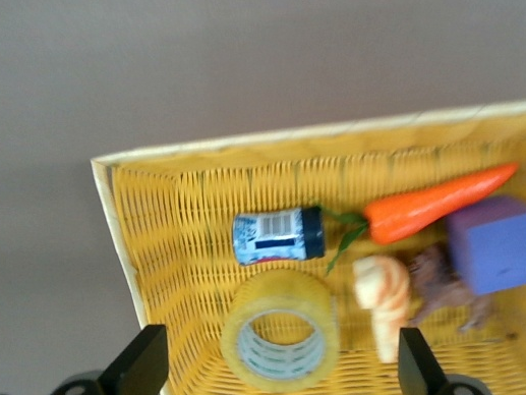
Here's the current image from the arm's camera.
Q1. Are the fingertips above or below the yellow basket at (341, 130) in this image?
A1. The fingertips appear below the yellow basket at (341, 130) in the image.

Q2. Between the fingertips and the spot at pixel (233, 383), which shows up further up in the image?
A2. The fingertips are further up in the image.

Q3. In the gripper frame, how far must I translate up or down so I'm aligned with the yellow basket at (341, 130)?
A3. Jog 9.0 centimeters up.

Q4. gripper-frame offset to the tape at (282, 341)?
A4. I'd say 2.0 centimeters left, 12.8 centimeters down and 24.3 centimeters forward.

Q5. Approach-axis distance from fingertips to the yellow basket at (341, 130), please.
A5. 12.9 centimeters from the fingertips.

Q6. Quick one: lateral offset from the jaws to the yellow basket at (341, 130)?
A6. Something like 3.2 centimeters right.

